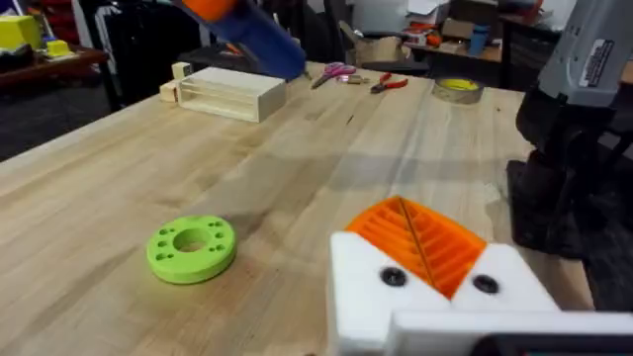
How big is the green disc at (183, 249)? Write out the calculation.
Real size ≈ 8.8 cm
Edges: (146, 249), (235, 249)
Size in the image = 235 - 146 = 89 px
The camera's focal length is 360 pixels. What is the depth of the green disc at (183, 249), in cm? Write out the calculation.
Distance = focal length · real size / size in the image = 360 · 8.8 / 89 = 35.6 cm
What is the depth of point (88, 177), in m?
0.503
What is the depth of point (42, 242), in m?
0.393
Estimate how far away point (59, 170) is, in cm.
51.5
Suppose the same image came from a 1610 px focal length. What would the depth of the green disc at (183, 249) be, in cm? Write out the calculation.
Distance = focal length · real size / size in the image = 1610 · 8.8 / 89 = 159.2 cm
